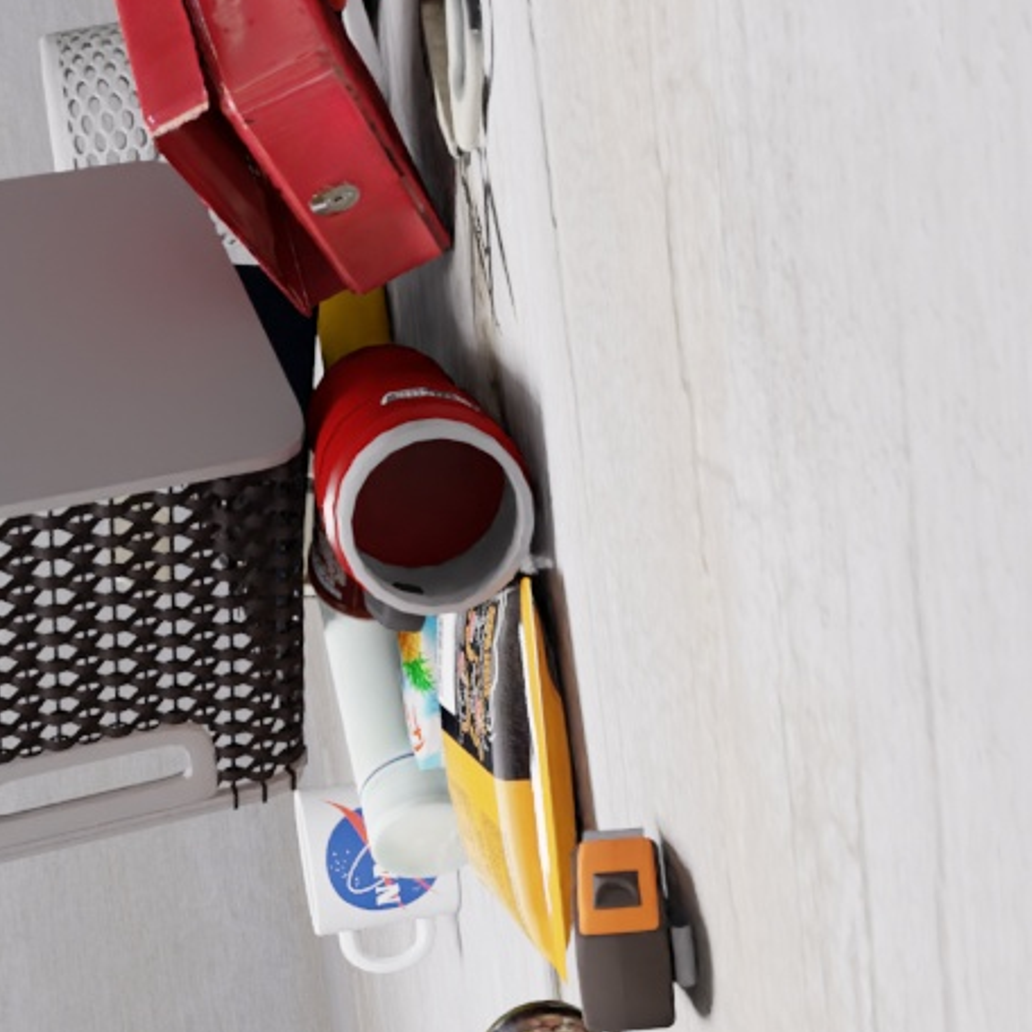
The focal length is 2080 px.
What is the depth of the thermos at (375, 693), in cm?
118.1
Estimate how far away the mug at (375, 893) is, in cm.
131.4
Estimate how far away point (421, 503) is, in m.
0.859
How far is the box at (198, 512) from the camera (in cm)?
139.1
